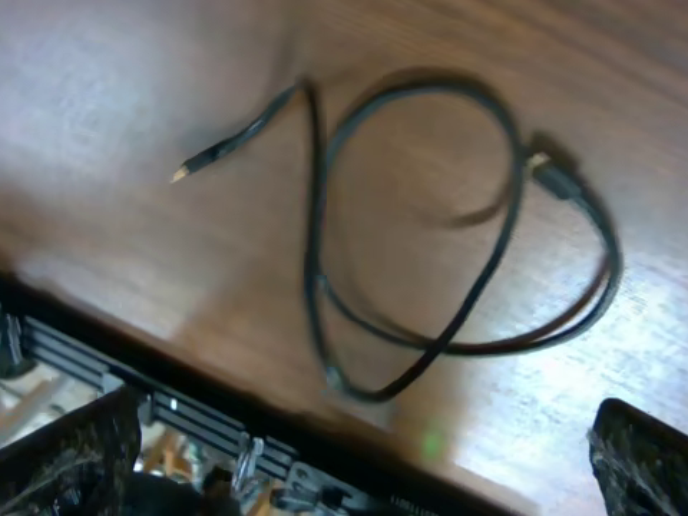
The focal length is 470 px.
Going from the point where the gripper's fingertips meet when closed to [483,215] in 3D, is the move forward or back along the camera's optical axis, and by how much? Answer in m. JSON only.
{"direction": "forward", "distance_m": 0.143}

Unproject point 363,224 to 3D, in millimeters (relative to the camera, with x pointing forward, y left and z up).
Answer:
(265, -11, 19)

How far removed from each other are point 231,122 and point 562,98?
17.0 centimetres

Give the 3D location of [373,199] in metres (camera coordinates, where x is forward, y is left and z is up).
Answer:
(0.255, -0.016, 0.032)

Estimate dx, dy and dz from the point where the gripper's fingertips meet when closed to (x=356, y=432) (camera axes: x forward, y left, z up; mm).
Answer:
(272, -5, -103)

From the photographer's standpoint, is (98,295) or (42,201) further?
(98,295)

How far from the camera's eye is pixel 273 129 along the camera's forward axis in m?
0.254

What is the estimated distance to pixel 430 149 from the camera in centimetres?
23.0

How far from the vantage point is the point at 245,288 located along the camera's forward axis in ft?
1.063

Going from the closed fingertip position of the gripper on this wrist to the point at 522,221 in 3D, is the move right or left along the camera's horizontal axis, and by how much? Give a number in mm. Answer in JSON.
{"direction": "right", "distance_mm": 86}

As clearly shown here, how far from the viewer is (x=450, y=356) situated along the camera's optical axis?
293mm

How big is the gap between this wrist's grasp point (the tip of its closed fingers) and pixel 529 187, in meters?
0.168

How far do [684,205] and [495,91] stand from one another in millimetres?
101

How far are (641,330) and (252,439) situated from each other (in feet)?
0.948

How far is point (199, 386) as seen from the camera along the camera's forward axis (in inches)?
15.57

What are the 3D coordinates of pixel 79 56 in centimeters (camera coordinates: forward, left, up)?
(27.3, 15.1, 11.6)

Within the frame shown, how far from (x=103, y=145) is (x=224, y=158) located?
87 mm

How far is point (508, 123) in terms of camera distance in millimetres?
209

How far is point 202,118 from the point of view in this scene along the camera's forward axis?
26.6cm

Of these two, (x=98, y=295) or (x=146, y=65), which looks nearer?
(x=146, y=65)

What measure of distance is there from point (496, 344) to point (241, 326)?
0.181 m

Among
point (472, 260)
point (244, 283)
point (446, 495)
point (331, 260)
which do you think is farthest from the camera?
point (446, 495)

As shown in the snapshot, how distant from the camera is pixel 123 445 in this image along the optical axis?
0.092m

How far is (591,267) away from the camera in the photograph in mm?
232

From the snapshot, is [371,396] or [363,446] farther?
[363,446]

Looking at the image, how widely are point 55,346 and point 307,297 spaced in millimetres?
251

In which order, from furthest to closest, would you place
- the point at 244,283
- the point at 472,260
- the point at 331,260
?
the point at 244,283 > the point at 331,260 > the point at 472,260
